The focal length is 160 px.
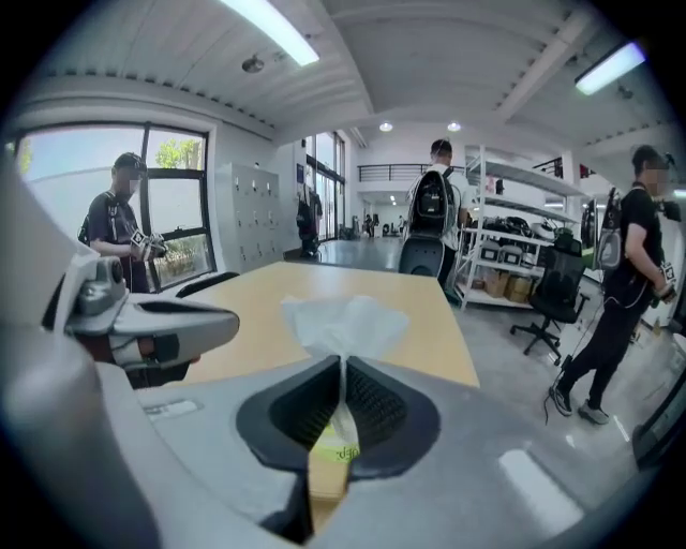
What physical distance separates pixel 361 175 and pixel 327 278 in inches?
199.21

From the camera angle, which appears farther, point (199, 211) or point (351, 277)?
point (199, 211)

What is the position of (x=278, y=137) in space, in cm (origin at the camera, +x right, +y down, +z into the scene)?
(-114.9, -237.2, 214.6)

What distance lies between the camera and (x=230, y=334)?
0.117 meters

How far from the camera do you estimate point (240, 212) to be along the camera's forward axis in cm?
164.3

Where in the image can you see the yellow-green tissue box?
[341,451]

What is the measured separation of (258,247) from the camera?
201.1 centimetres

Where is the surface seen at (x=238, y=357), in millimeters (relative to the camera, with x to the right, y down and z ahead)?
(-215, 163, 271)

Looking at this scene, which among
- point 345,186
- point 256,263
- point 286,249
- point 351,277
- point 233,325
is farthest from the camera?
point 345,186

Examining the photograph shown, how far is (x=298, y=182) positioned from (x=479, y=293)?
146.27 inches

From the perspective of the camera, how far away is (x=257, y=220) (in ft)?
6.258

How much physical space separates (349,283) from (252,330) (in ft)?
1.322

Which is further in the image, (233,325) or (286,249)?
(286,249)

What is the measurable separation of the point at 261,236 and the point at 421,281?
2.074 metres

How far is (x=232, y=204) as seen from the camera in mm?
1526

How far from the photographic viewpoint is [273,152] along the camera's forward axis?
7.458 ft

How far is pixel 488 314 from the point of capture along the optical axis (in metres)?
1.533

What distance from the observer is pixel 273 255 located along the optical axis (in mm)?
2319
